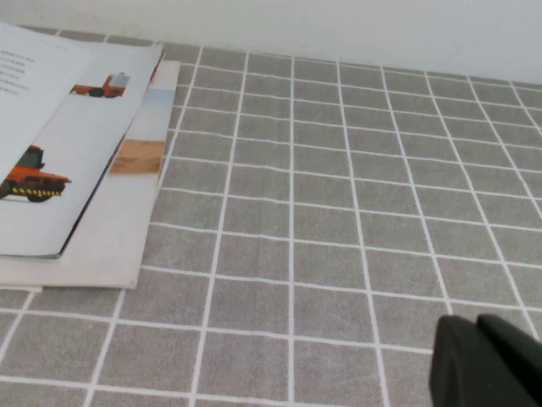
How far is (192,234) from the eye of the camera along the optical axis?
0.328 metres

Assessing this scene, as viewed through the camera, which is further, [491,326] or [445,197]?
[445,197]

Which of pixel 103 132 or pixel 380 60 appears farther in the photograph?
pixel 380 60

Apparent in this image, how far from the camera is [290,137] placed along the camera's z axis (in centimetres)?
43.2

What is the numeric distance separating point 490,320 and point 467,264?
24.6cm

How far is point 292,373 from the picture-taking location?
0.262m

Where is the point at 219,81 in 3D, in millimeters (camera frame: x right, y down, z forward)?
(-47, -126, 489)

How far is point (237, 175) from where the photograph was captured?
382mm

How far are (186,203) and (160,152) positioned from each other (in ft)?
0.202

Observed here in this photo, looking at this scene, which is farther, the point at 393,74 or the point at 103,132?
the point at 393,74

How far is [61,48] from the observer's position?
48.5 cm

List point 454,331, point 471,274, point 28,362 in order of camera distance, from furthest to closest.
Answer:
1. point 471,274
2. point 28,362
3. point 454,331

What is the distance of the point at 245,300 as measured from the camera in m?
0.293

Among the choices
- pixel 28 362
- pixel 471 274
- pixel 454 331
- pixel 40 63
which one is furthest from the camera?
pixel 40 63

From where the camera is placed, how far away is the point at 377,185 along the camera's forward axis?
0.396 metres

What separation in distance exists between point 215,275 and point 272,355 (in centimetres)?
6.2

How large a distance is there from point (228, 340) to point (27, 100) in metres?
0.275

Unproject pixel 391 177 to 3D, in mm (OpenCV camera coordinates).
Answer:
(97, -29, 407)

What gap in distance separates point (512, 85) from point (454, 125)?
0.462 ft

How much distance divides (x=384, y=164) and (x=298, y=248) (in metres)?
0.131

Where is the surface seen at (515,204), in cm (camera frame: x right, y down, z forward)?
(19.0, -0.8, 40.0)

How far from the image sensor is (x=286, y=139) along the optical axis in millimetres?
429

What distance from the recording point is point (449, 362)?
10.5 centimetres
